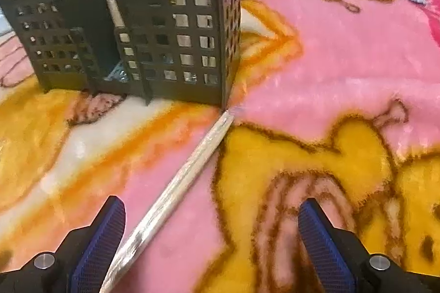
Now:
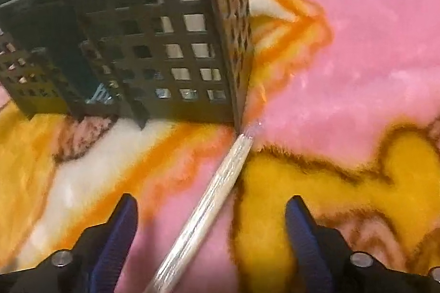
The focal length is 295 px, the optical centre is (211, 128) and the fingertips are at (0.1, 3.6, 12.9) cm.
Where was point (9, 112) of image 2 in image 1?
[26, 87]
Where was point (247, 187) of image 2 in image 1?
[228, 148]
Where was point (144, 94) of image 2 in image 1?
[155, 75]
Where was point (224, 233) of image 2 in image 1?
[208, 179]
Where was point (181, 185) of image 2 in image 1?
[177, 144]
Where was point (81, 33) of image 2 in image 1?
[116, 20]
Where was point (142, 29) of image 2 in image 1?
[166, 22]
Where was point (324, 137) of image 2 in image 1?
[290, 120]
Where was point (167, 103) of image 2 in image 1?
[171, 84]
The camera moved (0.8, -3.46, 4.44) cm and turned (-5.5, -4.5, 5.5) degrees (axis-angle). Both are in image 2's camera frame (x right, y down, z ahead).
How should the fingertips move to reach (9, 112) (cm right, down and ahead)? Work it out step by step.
Match in image 1: (26, 87)
Lens distortion: too large to triangulate
Depth by eye ≈ 21.2 cm
Right of the camera ≈ -17.5 cm
Down from the camera ≈ -1.4 cm
From the fingertips = (right, down, depth) - fingertips = (-17.5, -1.4, 21.2) - (0.1, 3.6, 12.9) = (-17.6, -5.0, 8.3) cm
Would the fingertips close on that exact spot? no
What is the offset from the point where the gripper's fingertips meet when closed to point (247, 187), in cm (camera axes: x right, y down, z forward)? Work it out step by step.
Match in image 1: (228, 148)
Lens distortion: small
Without the rotation = (228, 148) rotated by (5.5, 4.5, -5.5) degrees = (252, 117)
Disparity in y = 117 - 187 = -70 px
Pixels from centre = 117 - 128 = -11 px
Depth = (focal length · move down - pixels from centre · move ahead) / disparity = (295 · (-3.46) - (-11) · 4.44) / (-70) = (-1020.7 - (-48.84)) / (-70) = -971.86 / (-70) = 13.9 cm
Right of the camera = (x - centre x) · depth / focal length = (247 - 211) · 13.9 / 295 = 1.7 cm
Down from the camera = (y - centre y) · depth / focal length = (187 - 128) · 13.9 / 295 = 2.8 cm
From the fingertips = (right, down, depth) - fingertips = (1.7, 2.8, 13.9) - (0.1, 3.6, 12.9) = (1.6, -0.8, 1.0) cm
Would the fingertips close on that exact spot? maybe
